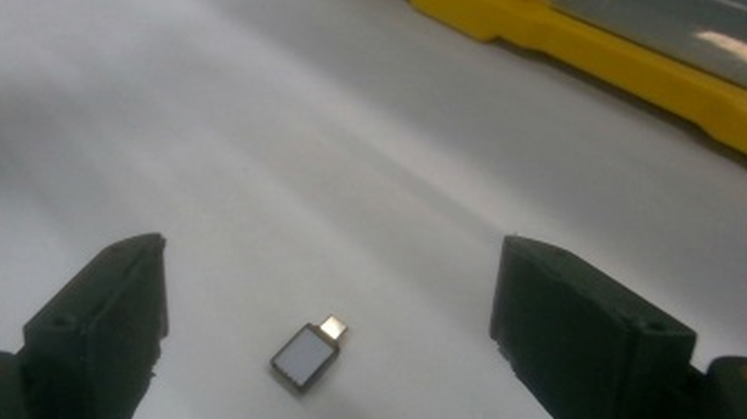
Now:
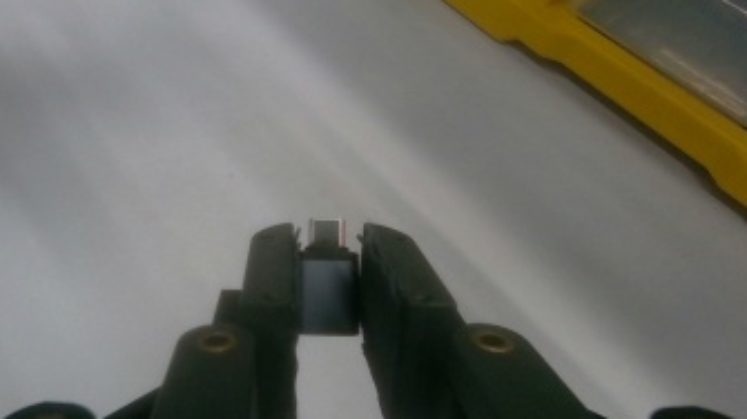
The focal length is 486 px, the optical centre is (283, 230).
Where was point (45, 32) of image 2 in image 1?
[57, 65]
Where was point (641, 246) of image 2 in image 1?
[652, 197]
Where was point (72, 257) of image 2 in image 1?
[95, 252]
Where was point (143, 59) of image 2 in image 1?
[152, 80]
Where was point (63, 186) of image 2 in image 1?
[82, 190]
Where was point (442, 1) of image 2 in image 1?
[424, 15]
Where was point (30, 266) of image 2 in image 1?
[53, 264]
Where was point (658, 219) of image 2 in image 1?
[663, 173]
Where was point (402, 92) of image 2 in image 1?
[400, 88]
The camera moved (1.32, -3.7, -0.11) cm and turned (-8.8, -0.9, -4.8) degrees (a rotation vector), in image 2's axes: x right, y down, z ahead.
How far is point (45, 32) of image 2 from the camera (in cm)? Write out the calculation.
In image 1: (57, 65)
Lens distortion: small
With the camera's turn undone = (57, 65) rotated by (8.8, 0.9, 4.8) degrees = (69, -42)
Parallax in y = -42 - 32 = -74 px
Pixels from centre = -42 - 230 = -272 px
Depth = (focal length * move down - pixels from centre * move ahead) / parallax = (486 * (-3.7) - (-272) * (-0.11)) / (-74) = (-1798.2 - 29.92) / (-74) = -1828.12 / (-74) = 24.7 cm
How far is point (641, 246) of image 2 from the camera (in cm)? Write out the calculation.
In image 1: (652, 197)
Lens distortion: small
With the camera's turn undone = (652, 197) rotated by (8.8, 0.9, 4.8) degrees = (676, 152)
Parallax in y = 152 - 246 = -94 px
Pixels from centre = 152 - 230 = -78 px
Depth = (focal length * move down - pixels from centre * move ahead) / parallax = (486 * (-3.7) - (-78) * (-0.11)) / (-94) = (-1798.2 - 8.58) / (-94) = -1806.78 / (-94) = 19.2 cm
